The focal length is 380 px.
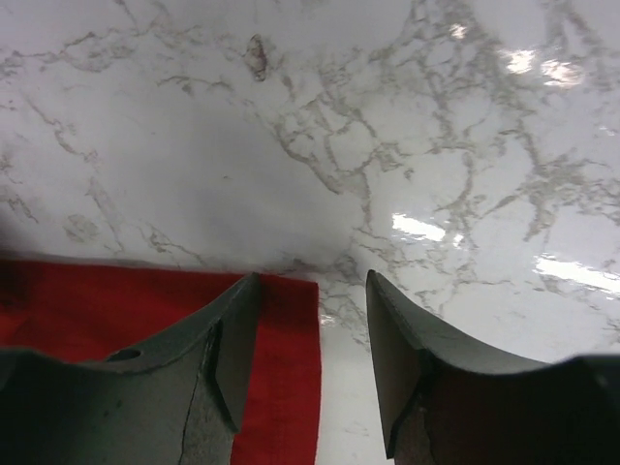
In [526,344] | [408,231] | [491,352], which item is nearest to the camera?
[491,352]

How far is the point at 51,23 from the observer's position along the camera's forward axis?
4.60 inches

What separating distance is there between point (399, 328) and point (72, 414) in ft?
0.229

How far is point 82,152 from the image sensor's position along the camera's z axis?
134 millimetres

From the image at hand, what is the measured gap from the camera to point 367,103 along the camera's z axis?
12.6cm

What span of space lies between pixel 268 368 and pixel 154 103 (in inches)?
4.58

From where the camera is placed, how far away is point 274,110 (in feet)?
0.418

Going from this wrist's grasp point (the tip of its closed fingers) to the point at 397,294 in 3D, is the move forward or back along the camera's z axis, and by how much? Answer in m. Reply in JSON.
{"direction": "back", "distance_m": 0.029}

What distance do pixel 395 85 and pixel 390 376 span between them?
0.294ft

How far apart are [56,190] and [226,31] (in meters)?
0.087

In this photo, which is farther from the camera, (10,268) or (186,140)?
(10,268)

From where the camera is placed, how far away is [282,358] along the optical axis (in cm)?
16.7

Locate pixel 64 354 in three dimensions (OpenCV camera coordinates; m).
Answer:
(-0.110, 0.053, 0.164)

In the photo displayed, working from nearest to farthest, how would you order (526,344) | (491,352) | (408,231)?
(491,352)
(408,231)
(526,344)

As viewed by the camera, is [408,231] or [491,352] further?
[408,231]

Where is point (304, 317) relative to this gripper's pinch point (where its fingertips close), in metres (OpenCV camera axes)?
(-0.003, 0.017, 0.011)

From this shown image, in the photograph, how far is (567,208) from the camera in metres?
0.142

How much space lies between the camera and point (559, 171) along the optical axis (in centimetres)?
13.6

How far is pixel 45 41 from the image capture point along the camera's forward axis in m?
0.119

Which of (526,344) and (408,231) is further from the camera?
(526,344)

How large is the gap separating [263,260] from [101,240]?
0.065m

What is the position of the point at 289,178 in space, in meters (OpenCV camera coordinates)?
(-0.010, -0.020, 0.138)

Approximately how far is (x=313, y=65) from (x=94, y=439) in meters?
0.112

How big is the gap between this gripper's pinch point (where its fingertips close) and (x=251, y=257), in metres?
0.026

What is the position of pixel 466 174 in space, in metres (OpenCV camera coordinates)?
(0.054, -0.021, 0.136)

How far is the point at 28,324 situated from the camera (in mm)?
157

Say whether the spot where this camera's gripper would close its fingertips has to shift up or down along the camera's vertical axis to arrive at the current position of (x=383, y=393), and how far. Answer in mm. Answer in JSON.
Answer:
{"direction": "down", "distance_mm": 30}
